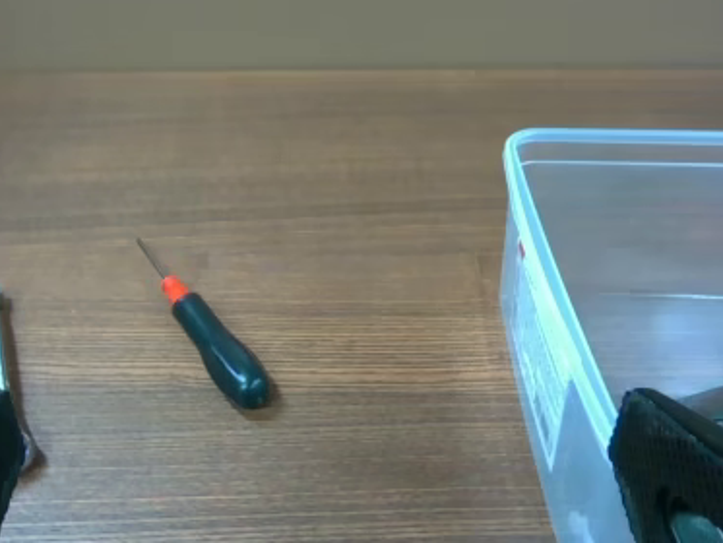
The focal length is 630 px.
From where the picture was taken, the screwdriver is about 293 millimetres away.
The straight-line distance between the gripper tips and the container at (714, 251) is 311 millimetres.
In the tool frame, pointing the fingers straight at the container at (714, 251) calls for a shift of 206 millimetres right and 98 millimetres down.
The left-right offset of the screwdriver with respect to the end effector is 39 millimetres left.
